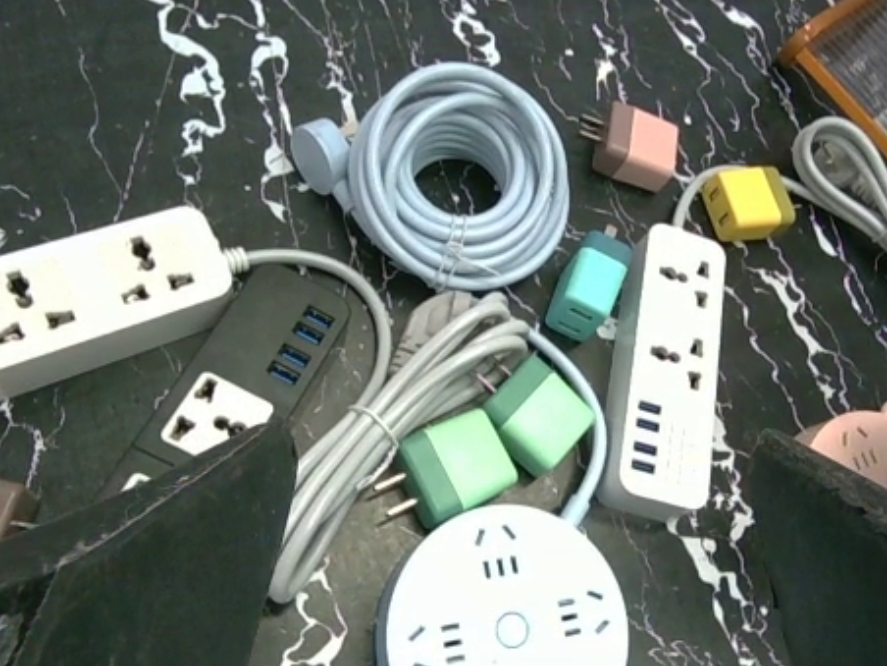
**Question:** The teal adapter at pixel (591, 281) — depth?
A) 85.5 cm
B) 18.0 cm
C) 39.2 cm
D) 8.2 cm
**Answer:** C

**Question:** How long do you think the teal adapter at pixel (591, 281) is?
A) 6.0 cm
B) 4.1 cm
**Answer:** A

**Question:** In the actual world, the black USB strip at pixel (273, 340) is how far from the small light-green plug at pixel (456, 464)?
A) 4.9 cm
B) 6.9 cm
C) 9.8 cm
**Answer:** C

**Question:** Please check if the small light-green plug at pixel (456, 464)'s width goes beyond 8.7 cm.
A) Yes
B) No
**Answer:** B

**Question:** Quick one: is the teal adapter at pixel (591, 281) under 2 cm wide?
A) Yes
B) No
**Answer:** B

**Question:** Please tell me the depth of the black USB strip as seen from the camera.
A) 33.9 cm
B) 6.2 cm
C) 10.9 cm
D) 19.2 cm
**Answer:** A

